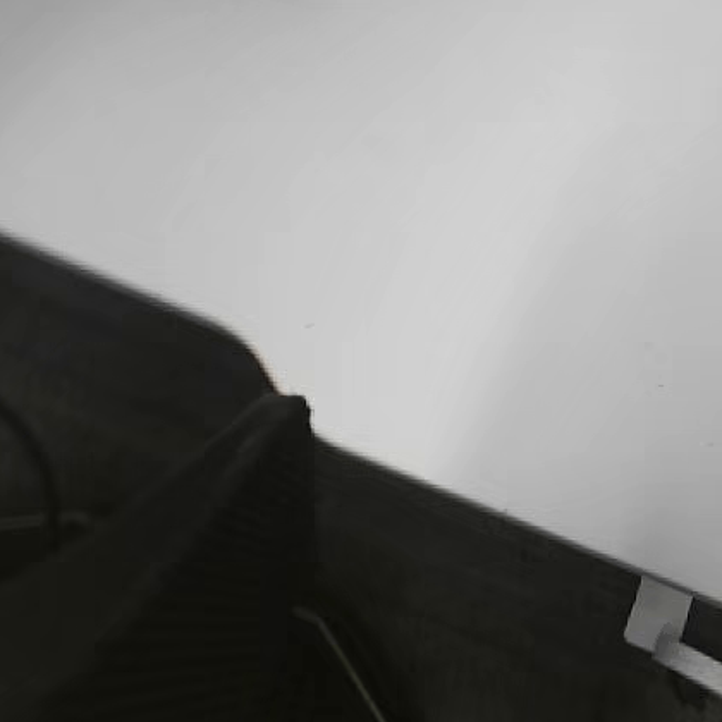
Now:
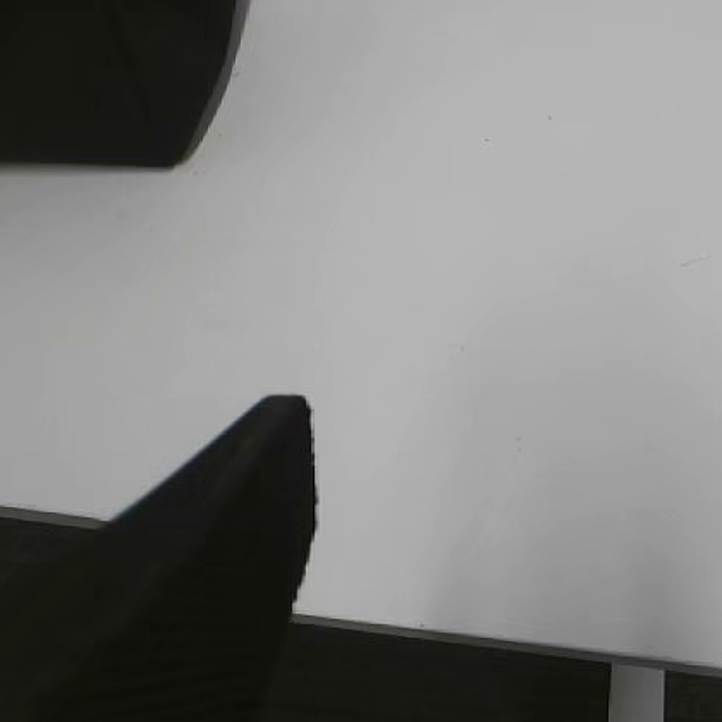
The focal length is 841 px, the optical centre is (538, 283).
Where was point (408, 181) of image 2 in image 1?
[596, 27]
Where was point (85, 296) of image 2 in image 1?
[247, 75]
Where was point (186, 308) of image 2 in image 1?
[343, 114]
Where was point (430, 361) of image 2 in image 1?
[575, 234]
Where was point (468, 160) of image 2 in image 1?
[667, 18]
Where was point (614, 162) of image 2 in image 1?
out of view
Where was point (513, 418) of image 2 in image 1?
[646, 317]
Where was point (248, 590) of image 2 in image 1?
on the gripper
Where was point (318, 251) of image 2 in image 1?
[486, 85]
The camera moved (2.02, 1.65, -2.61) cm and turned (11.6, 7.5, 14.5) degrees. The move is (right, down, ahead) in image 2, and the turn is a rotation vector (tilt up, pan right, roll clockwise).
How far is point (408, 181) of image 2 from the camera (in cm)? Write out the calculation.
Match in image 1: (596, 27)
Lens distortion: small
With the camera's turn undone = (596, 27) rotated by (-11.6, -7.5, -14.5) degrees = (444, 210)
Disparity in x = 444 - 408 = 36 px
Pixels from centre = 444 - 538 = -94 px
Depth = (focal length × move right - pixels from centre × move ahead) / disparity = (841 × 2.02 - (-94) × (-2.61)) / 36 = (1698.82 - 245.34) / 36 = 1453.48 / 36 = 40.4 cm
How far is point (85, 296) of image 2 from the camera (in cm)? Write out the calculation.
Match in image 1: (247, 75)
Lens distortion: small
With the camera's turn undone = (247, 75) rotated by (-11.6, -7.5, -14.5) degrees = (102, 337)
Disparity in y = 337 - 296 = 41 px
Pixels from centre = 337 - 283 = 54 px
Depth = (focal length × move down - pixels from centre × move ahead) / disparity = (841 × 1.65 - 54 × (-2.61)) / 41 = (1387.65 - (-140.94)) / 41 = 1528.59 / 41 = 37.3 cm
